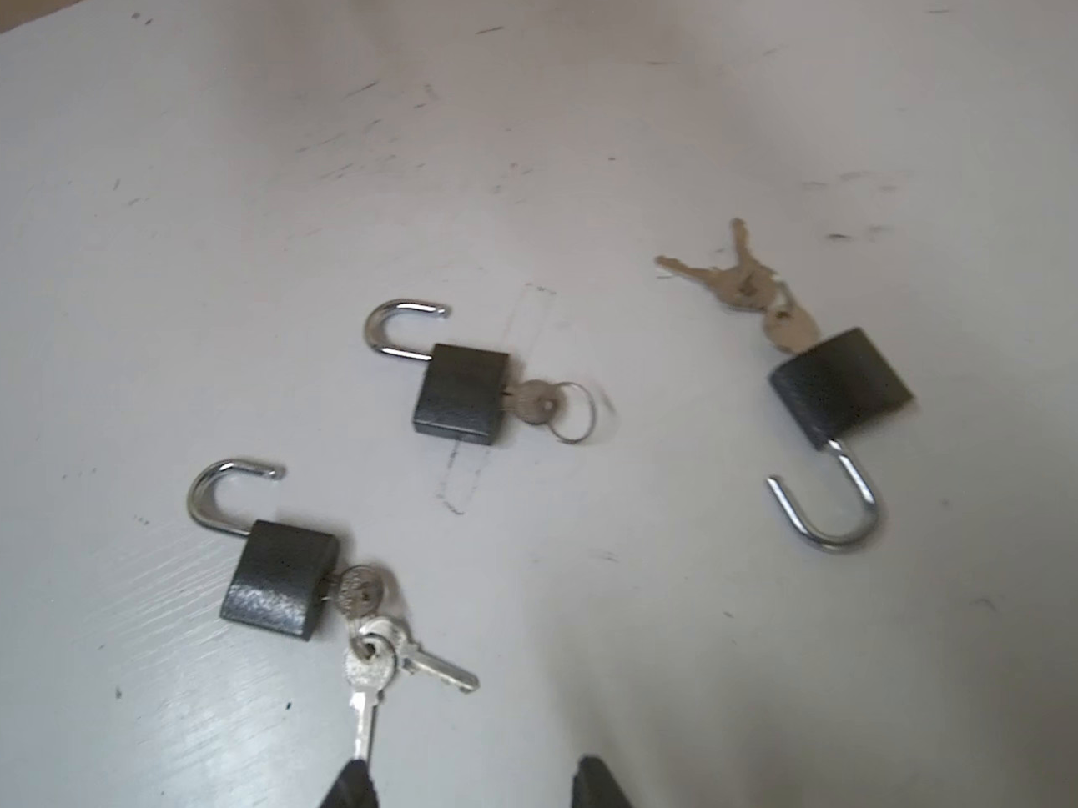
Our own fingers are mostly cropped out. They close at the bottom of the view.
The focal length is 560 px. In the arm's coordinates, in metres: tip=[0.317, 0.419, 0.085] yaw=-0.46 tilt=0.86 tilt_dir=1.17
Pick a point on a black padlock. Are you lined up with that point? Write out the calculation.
Black padlock: pixel (468, 395)
Spot straight below the gripper: (486, 758)
Offset right in the picture ≈ -0.005 m
Offset up in the picture ≈ 0.106 m
Picture right, in the arm's axes = (cos(yaw), sin(yaw)) = (cos(-0.46), sin(-0.46)) = (0.896, -0.444)
Picture up, in the arm's axes = (-sin(yaw), cos(yaw)) = (0.444, 0.896)
Move = offset right · picture right + offset up · picture up = -0.005 · (0.896, -0.444) + 0.106 · (0.444, 0.896) = (0.043, 0.097) m
Target = tip + move = (0.317, 0.419) + (0.043, 0.097) = (0.360, 0.516) m
Length of the move = √(0.043² + 0.097²) = 0.106 m
Lined up (within 0.02 m)? 0.106 ≥ 0.02, so no
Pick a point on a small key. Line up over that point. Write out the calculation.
Small key: pixel (385, 628)
Spot straight below the gripper: (486, 758)
Offset right in the picture ≈ -0.032 m
Offset up in the picture ≈ 0.035 m
Picture right, in the arm's axes = (cos(yaw), sin(yaw)) = (cos(-0.46), sin(-0.46)) = (0.896, -0.444)
Picture up, in the arm's axes = (-sin(yaw), cos(yaw)) = (0.444, 0.896)
Move = offset right · picture right + offset up · picture up = -0.032 · (0.896, -0.444) + 0.035 · (0.444, 0.896) = (-0.013, 0.046) m
Target = tip + move = (0.317, 0.419) + (-0.013, 0.046) = (0.304, 0.465) m
Length of the move = √((-0.013)² + 0.046²) = 0.048 m
Lined up to begin with (within 0.02 m)? 0.048 ≥ 0.02, so no
